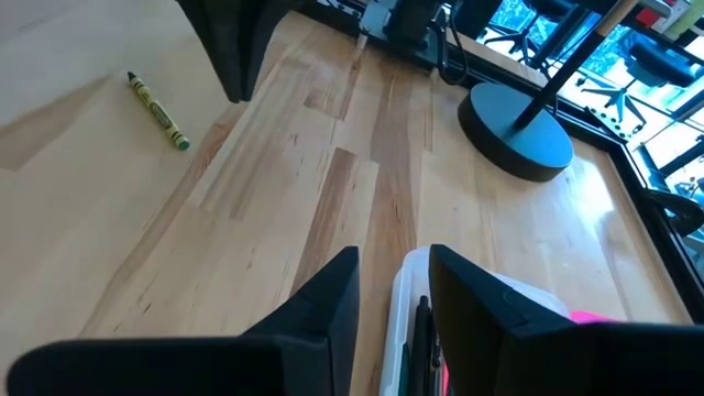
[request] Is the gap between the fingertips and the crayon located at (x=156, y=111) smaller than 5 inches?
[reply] no
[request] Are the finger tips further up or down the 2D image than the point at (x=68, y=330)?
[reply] up
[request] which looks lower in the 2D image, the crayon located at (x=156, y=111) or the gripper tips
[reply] the gripper tips
